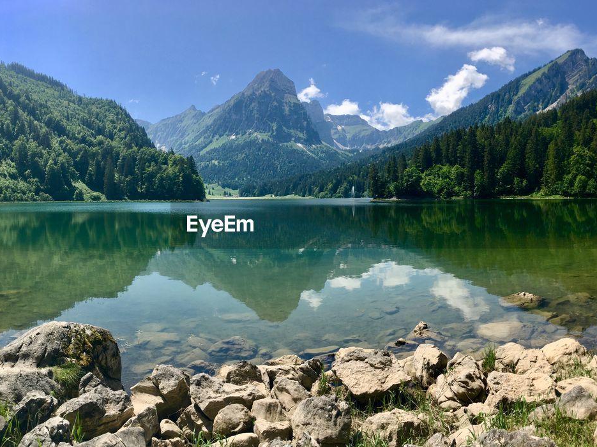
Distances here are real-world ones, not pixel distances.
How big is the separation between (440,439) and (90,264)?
2819cm

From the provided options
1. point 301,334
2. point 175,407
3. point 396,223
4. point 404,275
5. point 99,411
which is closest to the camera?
point 99,411

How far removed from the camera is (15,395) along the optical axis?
25.4ft

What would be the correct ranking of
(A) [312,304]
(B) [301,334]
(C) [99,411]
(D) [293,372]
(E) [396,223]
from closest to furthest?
1. (C) [99,411]
2. (D) [293,372]
3. (B) [301,334]
4. (A) [312,304]
5. (E) [396,223]

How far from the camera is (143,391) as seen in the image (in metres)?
8.51

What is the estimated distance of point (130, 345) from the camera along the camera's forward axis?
44.5 ft

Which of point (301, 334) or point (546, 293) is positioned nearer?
point (301, 334)

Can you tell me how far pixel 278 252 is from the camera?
34697 millimetres

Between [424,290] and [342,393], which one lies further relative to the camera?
[424,290]

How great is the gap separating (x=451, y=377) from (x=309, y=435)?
423cm

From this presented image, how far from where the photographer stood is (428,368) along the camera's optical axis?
10.1 m

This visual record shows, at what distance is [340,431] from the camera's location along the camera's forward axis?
6.82 meters

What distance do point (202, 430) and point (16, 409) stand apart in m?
3.17

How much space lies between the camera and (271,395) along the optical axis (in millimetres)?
8780

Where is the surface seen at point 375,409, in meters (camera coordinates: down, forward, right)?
(4.13, 9.06, 1.69)

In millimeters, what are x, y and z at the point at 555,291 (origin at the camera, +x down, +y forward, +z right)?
(3256, 19590, 12187)

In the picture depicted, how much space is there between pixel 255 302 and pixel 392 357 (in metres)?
9.44

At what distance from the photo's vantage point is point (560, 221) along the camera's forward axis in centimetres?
5770

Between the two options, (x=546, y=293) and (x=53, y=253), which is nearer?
(x=546, y=293)

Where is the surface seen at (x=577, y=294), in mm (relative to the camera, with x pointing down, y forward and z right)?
(3261, 18927, 12790)

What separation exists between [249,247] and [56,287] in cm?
1841

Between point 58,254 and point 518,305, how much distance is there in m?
33.4

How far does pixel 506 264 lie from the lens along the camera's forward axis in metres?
26.9
